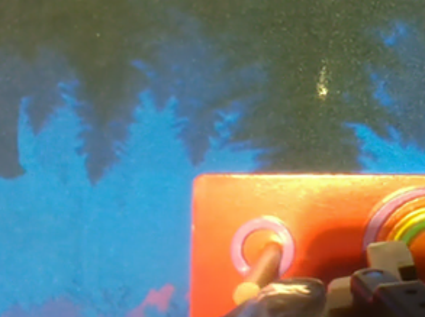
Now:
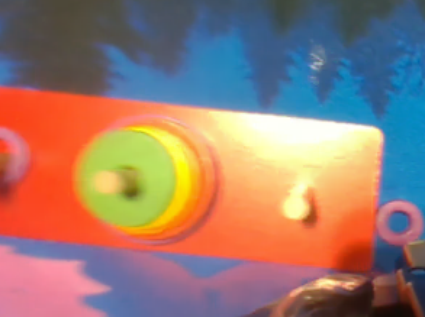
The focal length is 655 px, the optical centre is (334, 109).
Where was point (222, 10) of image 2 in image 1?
out of view
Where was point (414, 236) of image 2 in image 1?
out of view
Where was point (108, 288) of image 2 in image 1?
out of view
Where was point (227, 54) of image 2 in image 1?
out of view
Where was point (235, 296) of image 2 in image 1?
out of view
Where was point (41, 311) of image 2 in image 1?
out of view
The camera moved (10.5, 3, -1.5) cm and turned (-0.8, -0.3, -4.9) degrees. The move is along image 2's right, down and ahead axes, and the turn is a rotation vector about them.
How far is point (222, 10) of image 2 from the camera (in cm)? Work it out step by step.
Match in image 1: out of view, so can't triangulate
Depth ≈ 27.8 cm
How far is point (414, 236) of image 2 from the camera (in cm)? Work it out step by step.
Match in image 1: out of view, so can't triangulate
Depth ≈ 27.0 cm
